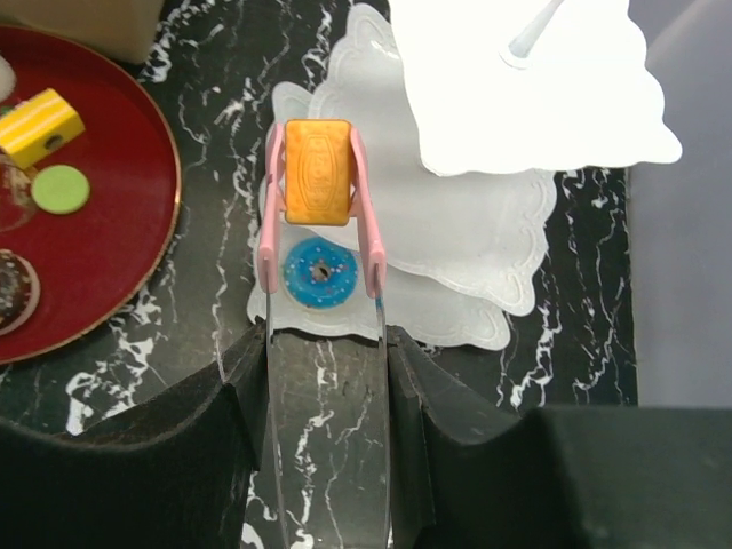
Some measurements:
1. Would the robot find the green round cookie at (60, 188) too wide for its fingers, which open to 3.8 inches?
No.
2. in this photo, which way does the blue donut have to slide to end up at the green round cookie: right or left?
left
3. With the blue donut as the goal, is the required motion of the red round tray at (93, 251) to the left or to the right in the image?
right
